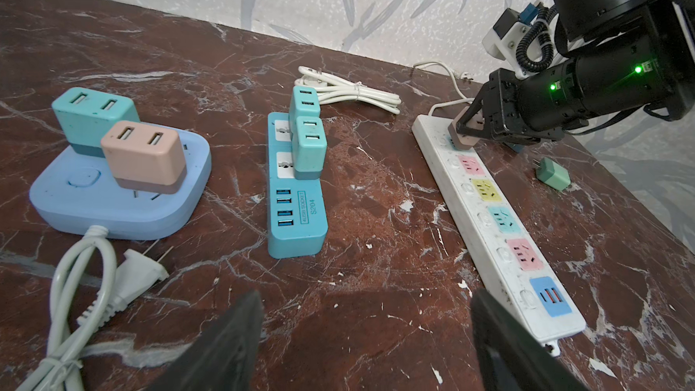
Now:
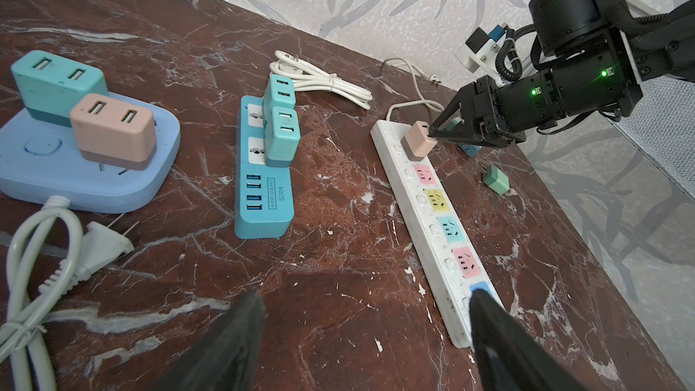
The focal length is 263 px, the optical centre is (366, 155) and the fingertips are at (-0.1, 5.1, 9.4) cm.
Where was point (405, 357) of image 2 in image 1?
[471, 389]
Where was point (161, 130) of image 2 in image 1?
[191, 153]
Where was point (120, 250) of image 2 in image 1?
[155, 277]
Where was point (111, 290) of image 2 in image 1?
[147, 320]
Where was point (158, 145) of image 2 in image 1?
[188, 168]
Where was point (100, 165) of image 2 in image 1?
[134, 192]
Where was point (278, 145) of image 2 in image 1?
[305, 155]
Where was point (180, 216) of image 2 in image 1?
[213, 238]
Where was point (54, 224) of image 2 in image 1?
[93, 254]
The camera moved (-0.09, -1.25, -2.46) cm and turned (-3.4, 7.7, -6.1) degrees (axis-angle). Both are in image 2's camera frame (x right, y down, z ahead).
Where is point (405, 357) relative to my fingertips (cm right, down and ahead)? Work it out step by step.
Same point in image 1: (471, 389)
Lens distortion: small
With the camera's turn undone = (471, 389) rotated by (3.4, -7.7, 6.1) degrees = (406, 362)
Parallax in y = 362 - 357 = 5 px, too small to triangulate
Depth ≈ 26.0 cm
Right of the camera ≈ 3.9 cm
Down from the camera ≈ 18.7 cm
From the fingertips = (right, down, depth) - fingertips = (3.9, 18.7, 26.0) - (-0.1, 5.1, 9.4) = (4.0, 13.6, 16.6) cm
Between the fingers? no
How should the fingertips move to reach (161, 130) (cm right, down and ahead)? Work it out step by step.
Same point in image 1: (191, 153)
Lens distortion: small
With the camera's turn undone = (191, 153) rotated by (3.4, -7.7, 6.1) degrees = (136, 114)
Parallax in x = 136 - 161 = -25 px
Pixels from centre = 136 - 366 = -230 px
Depth = (focal length * move right - pixels from centre * move ahead) / parallax = (263 * (-0.09) - (-230) * (-2.46)) / (-25) = (-23.67 - 565.8) / (-25) = -589.47 / (-25) = 23.6 cm
Right of the camera = (x - centre x) * depth / focal length = (161 - 366) * 23.6 / 263 = -18.4 cm
Down from the camera = (y - centre y) * depth / focal length = (130 - 155) * 23.6 / 263 = -2.2 cm
From the fingertips = (right, down, depth) - fingertips = (-18.4, -2.2, 23.6) - (-0.1, 5.1, 9.4) = (-18.3, -7.3, 14.2) cm
Between the fingers? no
